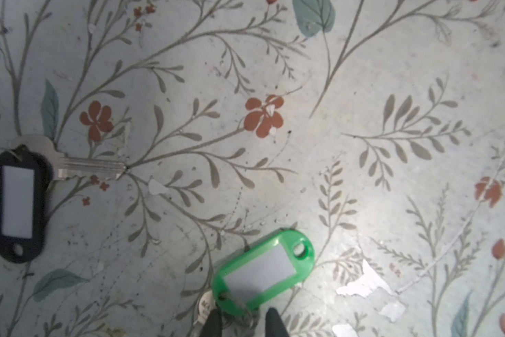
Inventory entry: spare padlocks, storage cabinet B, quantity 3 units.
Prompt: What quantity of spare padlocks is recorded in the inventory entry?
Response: The inventory entry records a quantity of 3 units.

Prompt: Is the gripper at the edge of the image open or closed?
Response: Slightly open

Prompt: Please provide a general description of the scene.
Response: A key with a black tag lies at the left of a pale, floral-patterned surface, and a green tag with a blank label lies near the bottom centre. The dark tips of a gripper are visible at the bottom edge, close to the green tag. Several worn, whitish patches appear on the surface.

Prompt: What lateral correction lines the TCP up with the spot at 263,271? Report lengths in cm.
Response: 1 centimetre right

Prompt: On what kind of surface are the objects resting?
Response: The objects are resting on a pale surface with a floral pattern that is worn in places.

